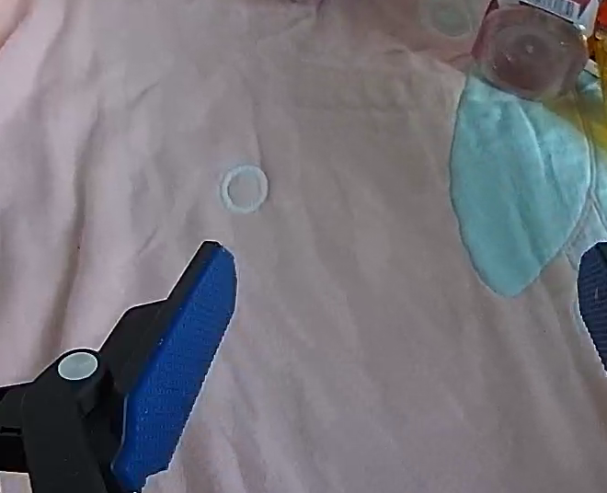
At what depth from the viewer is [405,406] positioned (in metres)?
0.239

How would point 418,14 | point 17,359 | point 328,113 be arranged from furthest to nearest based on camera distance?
point 418,14 > point 328,113 > point 17,359

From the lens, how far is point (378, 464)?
0.745 ft

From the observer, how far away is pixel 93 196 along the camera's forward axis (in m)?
0.278

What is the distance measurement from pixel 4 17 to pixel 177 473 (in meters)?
0.299

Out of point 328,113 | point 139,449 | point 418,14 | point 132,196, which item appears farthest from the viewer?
point 418,14

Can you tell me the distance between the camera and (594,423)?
230 millimetres

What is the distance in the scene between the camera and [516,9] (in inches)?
10.50

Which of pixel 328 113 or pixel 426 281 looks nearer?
pixel 426 281

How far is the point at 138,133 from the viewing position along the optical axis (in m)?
0.296

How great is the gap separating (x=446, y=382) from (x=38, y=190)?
0.220 metres

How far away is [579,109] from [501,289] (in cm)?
13.8

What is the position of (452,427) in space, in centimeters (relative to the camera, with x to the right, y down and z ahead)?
(6.0, 8.1, 23.4)

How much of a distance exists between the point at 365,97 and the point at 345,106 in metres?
0.014

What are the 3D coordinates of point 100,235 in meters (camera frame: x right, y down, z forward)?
(-0.100, -0.001, 0.269)

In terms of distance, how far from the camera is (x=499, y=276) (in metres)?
0.267

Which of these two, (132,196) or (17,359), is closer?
(17,359)

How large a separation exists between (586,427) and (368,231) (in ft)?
0.464

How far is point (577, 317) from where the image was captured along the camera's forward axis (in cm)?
25.6

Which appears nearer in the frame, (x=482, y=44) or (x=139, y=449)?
(x=139, y=449)

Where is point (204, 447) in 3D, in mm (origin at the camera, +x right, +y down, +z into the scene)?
(-44, 86, 229)

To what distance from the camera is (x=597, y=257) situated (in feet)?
0.341

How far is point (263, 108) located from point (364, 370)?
0.497ft
